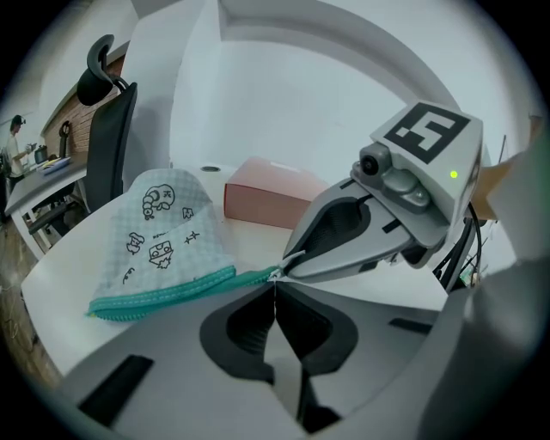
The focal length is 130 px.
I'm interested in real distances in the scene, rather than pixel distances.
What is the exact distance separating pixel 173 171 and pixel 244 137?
0.471 metres

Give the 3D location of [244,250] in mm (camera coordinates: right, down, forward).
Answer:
(-37, 40, 158)

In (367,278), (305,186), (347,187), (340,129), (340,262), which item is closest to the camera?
(340,262)

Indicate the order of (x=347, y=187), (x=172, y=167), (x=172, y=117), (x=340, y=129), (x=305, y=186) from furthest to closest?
(x=340, y=129)
(x=172, y=167)
(x=172, y=117)
(x=305, y=186)
(x=347, y=187)

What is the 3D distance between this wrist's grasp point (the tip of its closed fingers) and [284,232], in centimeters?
10.6

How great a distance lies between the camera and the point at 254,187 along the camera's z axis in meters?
0.177

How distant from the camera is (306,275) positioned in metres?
0.093

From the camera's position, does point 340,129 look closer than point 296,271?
No

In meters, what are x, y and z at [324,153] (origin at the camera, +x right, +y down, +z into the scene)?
(0.220, -0.289, 0.513)

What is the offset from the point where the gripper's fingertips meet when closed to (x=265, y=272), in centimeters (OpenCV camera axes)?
(-1.6, -0.1, 1.1)

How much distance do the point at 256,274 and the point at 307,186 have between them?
21.0cm

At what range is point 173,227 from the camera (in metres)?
0.132

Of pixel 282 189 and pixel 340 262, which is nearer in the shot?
pixel 340 262

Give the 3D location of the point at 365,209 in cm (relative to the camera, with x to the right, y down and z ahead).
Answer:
(7.5, -0.8, 9.4)

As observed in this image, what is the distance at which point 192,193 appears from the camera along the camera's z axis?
160 millimetres

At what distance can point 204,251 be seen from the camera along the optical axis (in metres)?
0.113

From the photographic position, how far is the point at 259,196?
0.183 m

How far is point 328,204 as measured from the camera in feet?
0.396

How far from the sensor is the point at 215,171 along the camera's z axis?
0.398 metres

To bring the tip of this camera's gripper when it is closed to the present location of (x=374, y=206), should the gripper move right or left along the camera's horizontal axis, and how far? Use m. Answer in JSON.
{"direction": "right", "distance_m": 0.073}

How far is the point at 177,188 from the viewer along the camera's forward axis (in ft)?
0.444

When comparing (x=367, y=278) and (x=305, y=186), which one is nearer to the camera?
(x=367, y=278)

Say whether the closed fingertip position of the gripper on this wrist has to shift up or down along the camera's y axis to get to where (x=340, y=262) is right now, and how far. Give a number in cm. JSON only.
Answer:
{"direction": "up", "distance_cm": 2.3}

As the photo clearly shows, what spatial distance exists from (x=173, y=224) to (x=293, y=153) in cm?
53.1

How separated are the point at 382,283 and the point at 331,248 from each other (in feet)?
0.586

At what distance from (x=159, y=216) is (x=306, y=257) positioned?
0.165m
